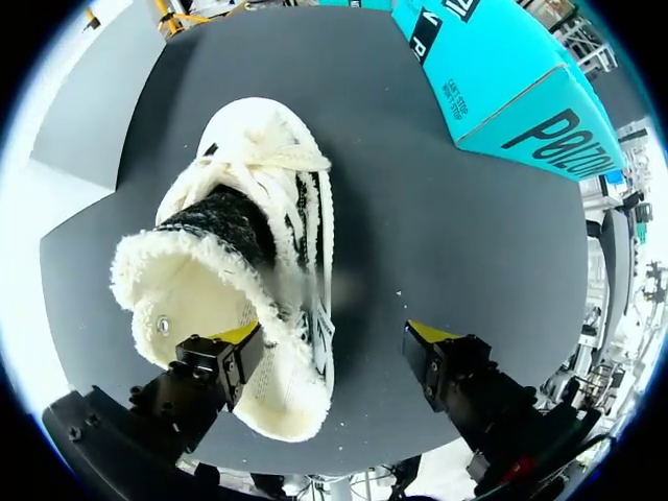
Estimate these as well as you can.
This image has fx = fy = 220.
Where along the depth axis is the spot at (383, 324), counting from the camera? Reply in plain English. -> The spot at (383, 324) sits about 17.4 centimeters away.
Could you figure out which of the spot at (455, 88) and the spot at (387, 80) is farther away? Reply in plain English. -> The spot at (387, 80).
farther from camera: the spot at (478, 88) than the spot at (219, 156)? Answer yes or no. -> yes
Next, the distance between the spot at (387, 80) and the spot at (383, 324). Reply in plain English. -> About 24.7 centimeters.
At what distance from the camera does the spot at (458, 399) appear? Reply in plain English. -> Estimated at 5.2 centimeters.
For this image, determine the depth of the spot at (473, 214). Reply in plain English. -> Maybe 18.7 centimeters.
